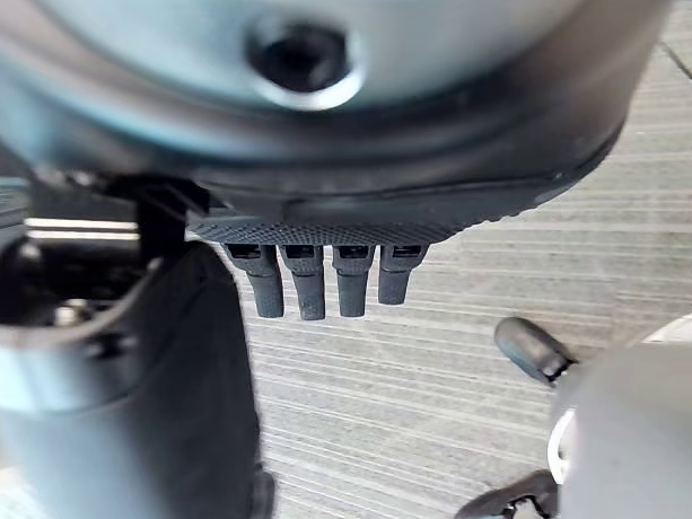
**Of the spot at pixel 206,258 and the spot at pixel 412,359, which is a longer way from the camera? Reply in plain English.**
Between the spot at pixel 206,258 and the spot at pixel 412,359, the one lying at greater depth is the spot at pixel 412,359.

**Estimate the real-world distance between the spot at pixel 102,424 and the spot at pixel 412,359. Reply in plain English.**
The real-world distance between the spot at pixel 102,424 and the spot at pixel 412,359 is approximately 64.5 cm.

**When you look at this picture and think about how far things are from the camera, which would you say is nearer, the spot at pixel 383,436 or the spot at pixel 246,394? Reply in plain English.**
Of the spot at pixel 383,436 and the spot at pixel 246,394, nearest the camera position is the spot at pixel 246,394.

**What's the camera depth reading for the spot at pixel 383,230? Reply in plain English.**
The camera is separated from the spot at pixel 383,230 by 8.3 cm.

